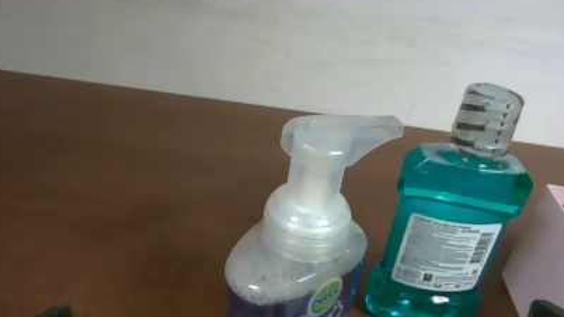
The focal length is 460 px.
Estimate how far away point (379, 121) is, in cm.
20.9
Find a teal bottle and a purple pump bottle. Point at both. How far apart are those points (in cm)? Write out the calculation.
Teal bottle: pixel (446, 229), depth ≈ 27.3 cm
Purple pump bottle: pixel (291, 292), depth ≈ 20.5 cm
Offset across the image ≈ 9.3 cm
Depth offset = 27.3 - 20.5 = 6.8 cm
Straight-line distance = √(offset across the image² + depth offset²) = √(9.3² + 6.8²) = 11.5 cm
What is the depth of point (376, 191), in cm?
47.6
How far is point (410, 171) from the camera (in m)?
0.264
